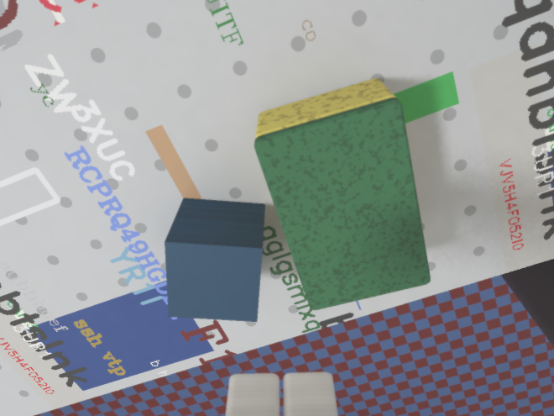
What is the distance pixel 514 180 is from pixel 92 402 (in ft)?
5.93

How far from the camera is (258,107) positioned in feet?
0.66

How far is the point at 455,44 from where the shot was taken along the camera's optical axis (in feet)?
0.62

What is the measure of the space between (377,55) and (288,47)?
0.04 meters

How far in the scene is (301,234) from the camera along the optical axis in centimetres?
18.5

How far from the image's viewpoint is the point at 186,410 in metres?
1.68

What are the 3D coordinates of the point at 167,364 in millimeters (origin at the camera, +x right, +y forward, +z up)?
(-69, 278, -99)

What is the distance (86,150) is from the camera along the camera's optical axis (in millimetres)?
211

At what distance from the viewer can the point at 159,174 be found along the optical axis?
217 mm

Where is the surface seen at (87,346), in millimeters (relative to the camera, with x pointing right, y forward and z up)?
(-116, 271, -85)

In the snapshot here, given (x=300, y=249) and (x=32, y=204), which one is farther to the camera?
(x=32, y=204)

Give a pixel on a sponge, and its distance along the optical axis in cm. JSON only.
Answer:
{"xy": [345, 192], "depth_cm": 17.6}

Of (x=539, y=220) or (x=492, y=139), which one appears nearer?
(x=492, y=139)

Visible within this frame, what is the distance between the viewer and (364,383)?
1605 mm

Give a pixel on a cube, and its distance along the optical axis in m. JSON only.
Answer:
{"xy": [215, 260], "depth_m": 0.190}

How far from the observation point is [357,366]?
5.131ft

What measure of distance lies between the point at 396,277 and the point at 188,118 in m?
0.12

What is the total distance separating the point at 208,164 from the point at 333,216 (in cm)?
7.0
